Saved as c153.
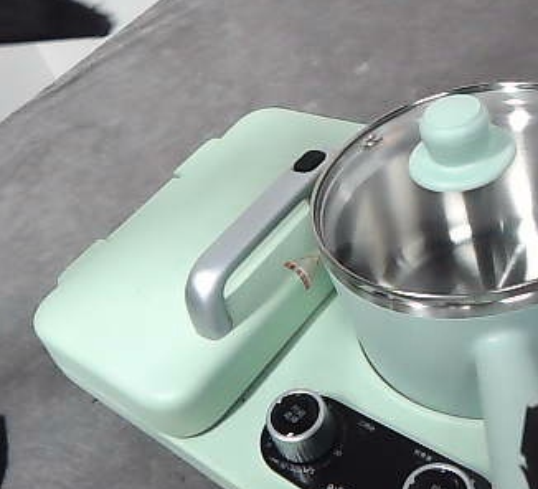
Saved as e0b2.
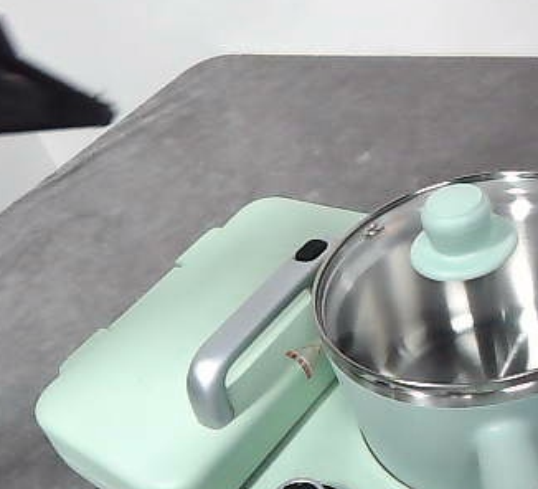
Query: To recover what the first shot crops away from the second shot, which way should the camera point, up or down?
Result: Up
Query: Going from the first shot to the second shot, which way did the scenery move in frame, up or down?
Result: Down
